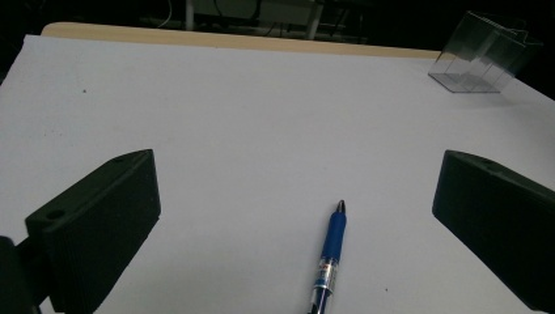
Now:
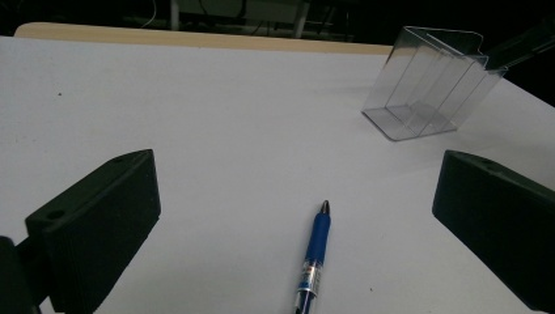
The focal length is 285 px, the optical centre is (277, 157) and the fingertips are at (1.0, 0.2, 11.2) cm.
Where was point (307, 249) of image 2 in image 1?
[323, 247]
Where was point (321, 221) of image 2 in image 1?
[337, 220]
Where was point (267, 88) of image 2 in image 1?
[283, 88]
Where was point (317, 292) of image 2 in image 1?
[333, 290]
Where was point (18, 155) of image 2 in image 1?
[47, 148]
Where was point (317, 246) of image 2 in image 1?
[333, 245]
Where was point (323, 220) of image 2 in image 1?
[339, 219]
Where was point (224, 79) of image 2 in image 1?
[240, 78]
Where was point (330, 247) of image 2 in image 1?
[346, 246]
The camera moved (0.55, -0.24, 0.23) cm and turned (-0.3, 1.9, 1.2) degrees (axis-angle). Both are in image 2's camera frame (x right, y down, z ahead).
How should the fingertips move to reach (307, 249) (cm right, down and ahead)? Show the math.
Same point in image 1: (323, 247)
Lens distortion: small
Corrected for the turn = (323, 247) rotated by (0.3, -1.9, -1.2) degrees = (315, 244)
Shift in x = 315 - 307 = 8 px, too small to triangulate
Estimated depth: about 18.5 cm
Right of the camera = (x - centre x) * depth / focal length = (307 - 277) * 18.5 / 285 = 1.9 cm
Down from the camera = (y - centre y) * depth / focal length = (249 - 157) * 18.5 / 285 = 6.0 cm
Offset = (right, down, depth) - fingertips = (1.9, 6.0, 18.5) - (1.0, 0.2, 11.2) = (0.9, 5.8, 7.3) cm
Between the fingers? no
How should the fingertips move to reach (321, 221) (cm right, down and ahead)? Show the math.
Same point in image 1: (337, 220)
Lens distortion: small
Corrected for the turn = (337, 220) rotated by (0.3, -1.9, -1.2) degrees = (328, 217)
Shift in x = 328 - 321 = 7 px, too small to triangulate
Estimated depth: about 19.8 cm
Right of the camera = (x - centre x) * depth / focal length = (321 - 277) * 19.8 / 285 = 3.1 cm
Down from the camera = (y - centre y) * depth / focal length = (221 - 157) * 19.8 / 285 = 4.4 cm
Offset = (right, down, depth) - fingertips = (3.1, 4.4, 19.8) - (1.0, 0.2, 11.2) = (2.1, 4.2, 8.6) cm
Between the fingers? no
